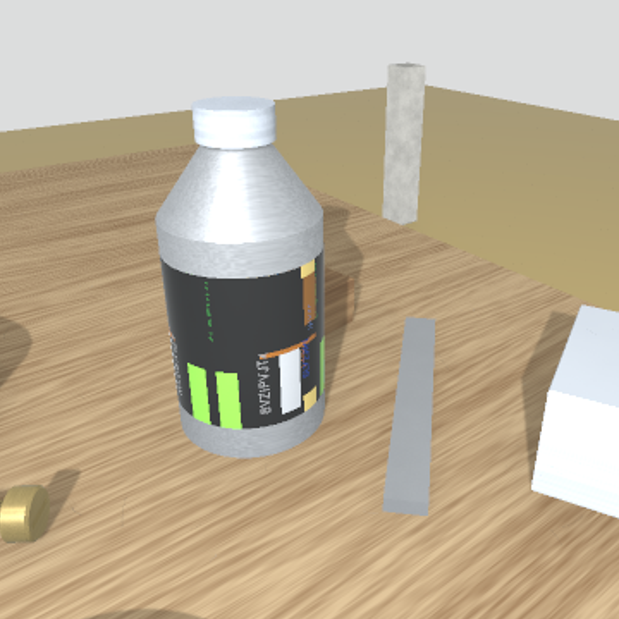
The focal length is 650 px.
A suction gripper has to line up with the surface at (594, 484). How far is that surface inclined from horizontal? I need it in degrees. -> 90
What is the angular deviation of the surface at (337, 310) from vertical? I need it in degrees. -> 0
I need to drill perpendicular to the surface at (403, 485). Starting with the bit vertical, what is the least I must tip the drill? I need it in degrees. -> 0
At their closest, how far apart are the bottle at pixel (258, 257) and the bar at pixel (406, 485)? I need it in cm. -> 3.2
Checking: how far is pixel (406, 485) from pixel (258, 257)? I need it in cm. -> 10.2
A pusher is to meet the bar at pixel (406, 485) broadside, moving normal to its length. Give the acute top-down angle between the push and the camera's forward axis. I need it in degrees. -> 79
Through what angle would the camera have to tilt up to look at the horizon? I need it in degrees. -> 28
